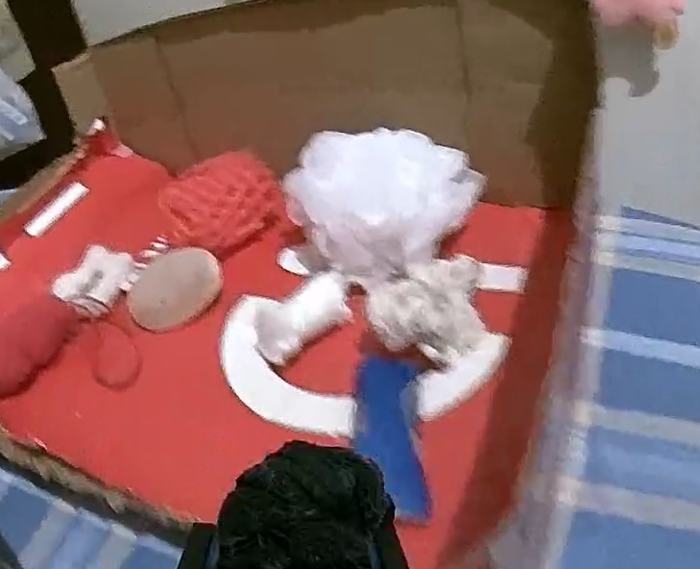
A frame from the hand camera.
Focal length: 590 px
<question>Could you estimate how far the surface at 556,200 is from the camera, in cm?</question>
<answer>About 33.6 cm</answer>
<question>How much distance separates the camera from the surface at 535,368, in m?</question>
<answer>About 0.226 m</answer>
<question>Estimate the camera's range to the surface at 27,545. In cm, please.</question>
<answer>About 20.6 cm</answer>
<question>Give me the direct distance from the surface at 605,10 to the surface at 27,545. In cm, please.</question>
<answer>About 110.5 cm</answer>
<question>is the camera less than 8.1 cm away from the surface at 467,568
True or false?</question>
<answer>False</answer>
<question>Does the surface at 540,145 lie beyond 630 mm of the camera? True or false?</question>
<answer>False</answer>
